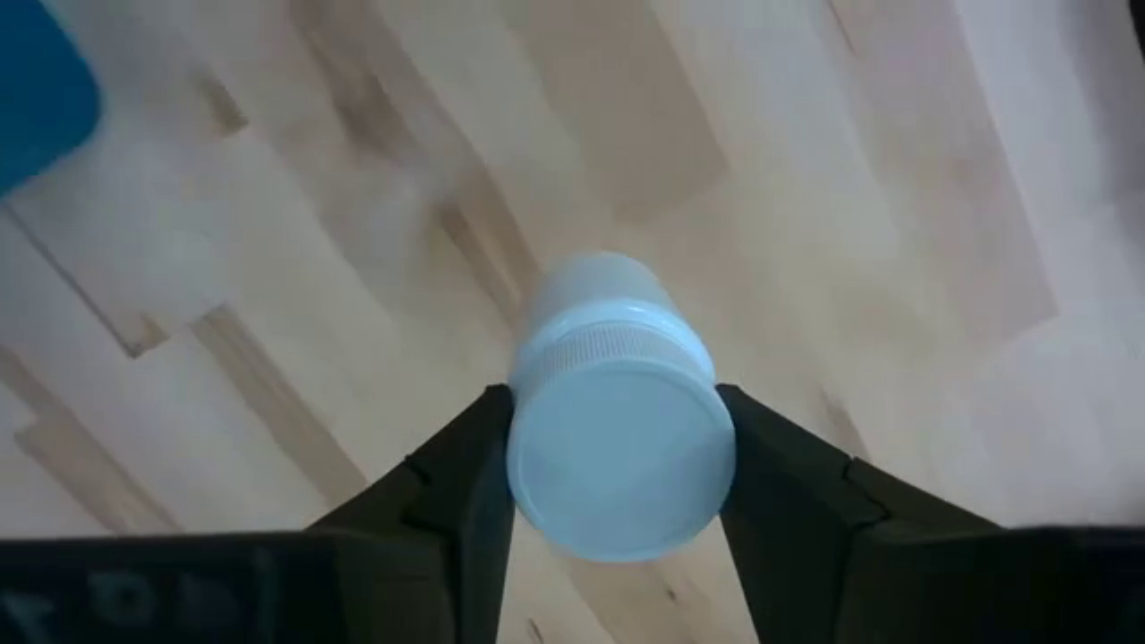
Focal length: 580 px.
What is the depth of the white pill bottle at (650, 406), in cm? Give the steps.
Physical size ≈ 3.2 cm
Endpoints: (514, 406), (725, 406)
Size in the image = 725 − 514 = 211 px
Depth = focal length × physical size ÷ size in the image = 580 × 3.2 ÷ 211 = 8.8 cm
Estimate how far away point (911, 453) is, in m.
0.237
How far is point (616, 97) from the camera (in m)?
0.194
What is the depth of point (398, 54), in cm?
18.8
